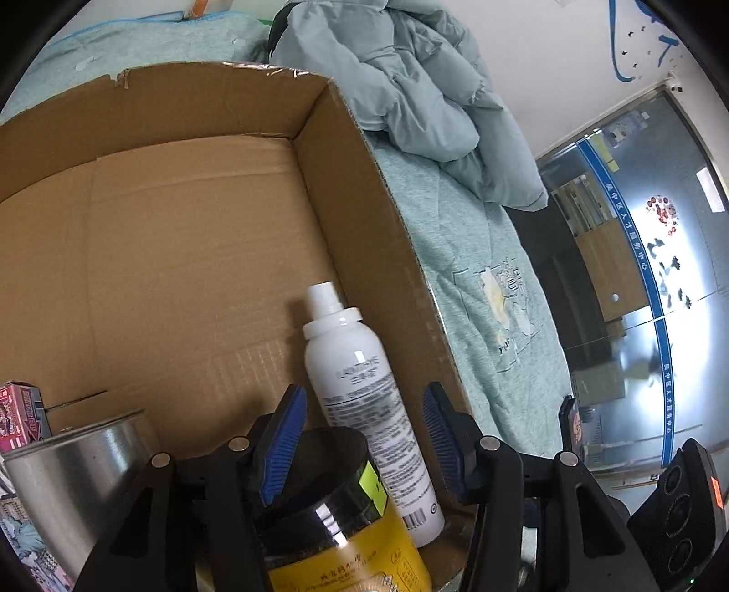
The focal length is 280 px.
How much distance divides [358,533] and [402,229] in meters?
0.15

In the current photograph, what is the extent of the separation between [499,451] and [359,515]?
51 mm

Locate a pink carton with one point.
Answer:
(21, 417)

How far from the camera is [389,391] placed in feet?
0.48

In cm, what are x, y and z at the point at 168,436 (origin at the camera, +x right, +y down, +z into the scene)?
(-10.7, 6.5, 11.6)

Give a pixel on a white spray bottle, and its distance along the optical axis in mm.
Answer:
(365, 401), 136 mm

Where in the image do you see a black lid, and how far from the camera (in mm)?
(328, 515), 73 mm

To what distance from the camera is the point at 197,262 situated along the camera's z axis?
5.86 inches

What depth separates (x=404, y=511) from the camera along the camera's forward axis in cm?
13.4

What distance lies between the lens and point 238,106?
0.491ft

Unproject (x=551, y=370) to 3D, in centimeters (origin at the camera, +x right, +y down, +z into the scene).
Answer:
(31.6, 9.1, 39.3)

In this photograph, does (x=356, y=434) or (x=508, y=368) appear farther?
(x=508, y=368)

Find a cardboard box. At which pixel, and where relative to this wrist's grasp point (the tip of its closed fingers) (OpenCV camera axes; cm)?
[182, 237], offset (-11.5, -8.5, 1.5)

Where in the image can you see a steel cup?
(73,483)

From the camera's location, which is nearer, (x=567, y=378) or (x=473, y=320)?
(x=473, y=320)

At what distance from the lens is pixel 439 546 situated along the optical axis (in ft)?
0.45

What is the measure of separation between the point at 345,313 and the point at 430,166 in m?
0.32

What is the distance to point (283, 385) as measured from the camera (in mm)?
160

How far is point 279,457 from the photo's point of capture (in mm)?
76

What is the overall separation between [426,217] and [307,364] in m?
0.23

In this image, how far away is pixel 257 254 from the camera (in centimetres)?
17.2

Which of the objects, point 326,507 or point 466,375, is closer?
point 326,507
